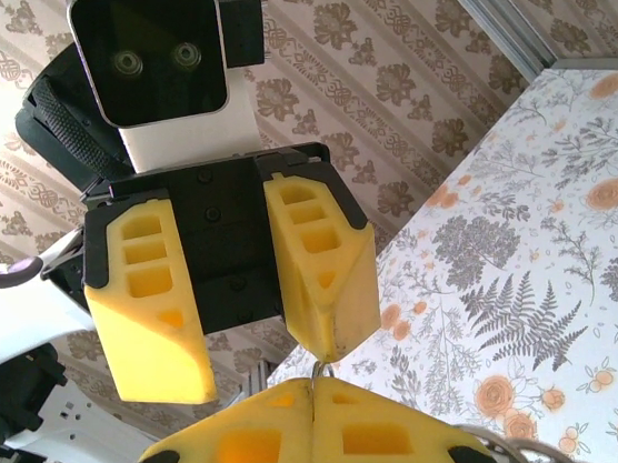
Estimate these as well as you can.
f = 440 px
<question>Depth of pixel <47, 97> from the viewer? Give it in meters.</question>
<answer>roughly 0.201 m</answer>
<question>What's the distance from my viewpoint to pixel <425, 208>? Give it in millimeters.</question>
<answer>roughly 715 mm</answer>
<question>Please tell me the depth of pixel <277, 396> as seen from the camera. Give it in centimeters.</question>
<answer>roughly 8.1 cm</answer>
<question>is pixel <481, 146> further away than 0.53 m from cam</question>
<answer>yes</answer>
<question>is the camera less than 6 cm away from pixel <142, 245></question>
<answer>no</answer>
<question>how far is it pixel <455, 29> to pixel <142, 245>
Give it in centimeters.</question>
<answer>roughly 71.8 cm</answer>
